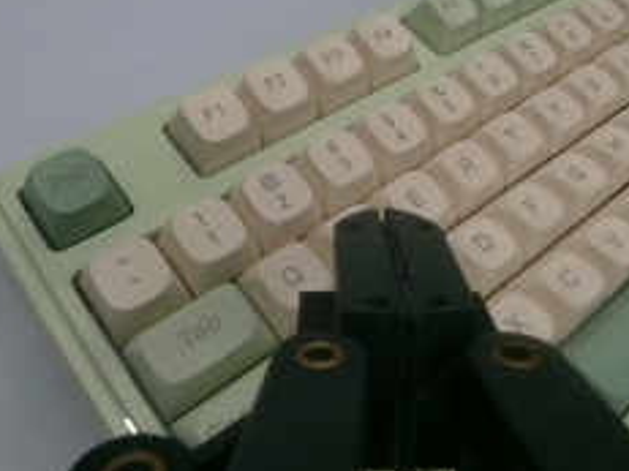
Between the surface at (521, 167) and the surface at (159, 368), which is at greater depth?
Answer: the surface at (521, 167)
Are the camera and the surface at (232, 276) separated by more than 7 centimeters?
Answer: yes
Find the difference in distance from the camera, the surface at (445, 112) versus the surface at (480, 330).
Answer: 8.1 centimeters
